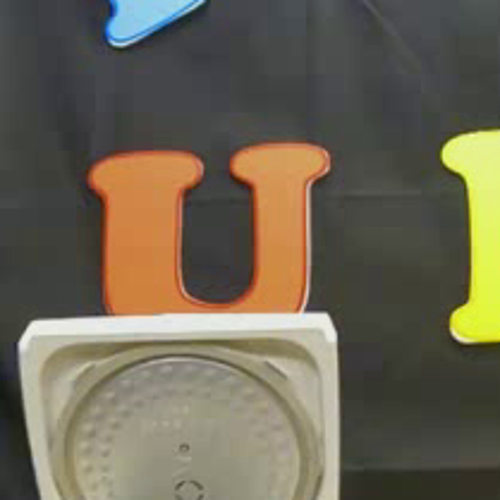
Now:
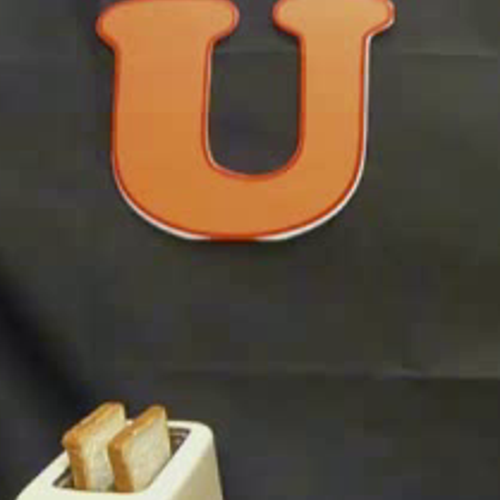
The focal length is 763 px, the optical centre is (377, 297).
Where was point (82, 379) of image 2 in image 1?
hidden
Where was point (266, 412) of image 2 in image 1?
out of view
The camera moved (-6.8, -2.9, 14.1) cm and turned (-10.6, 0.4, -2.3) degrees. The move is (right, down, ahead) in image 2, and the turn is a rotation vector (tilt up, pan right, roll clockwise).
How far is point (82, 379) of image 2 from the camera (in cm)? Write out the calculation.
Same point in image 1: hidden, so can't triangulate
Depth by eye ≈ 73.4 cm
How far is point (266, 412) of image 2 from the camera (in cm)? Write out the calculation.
Same point in image 1: out of view, so can't triangulate
Depth by eye ≈ 73.6 cm
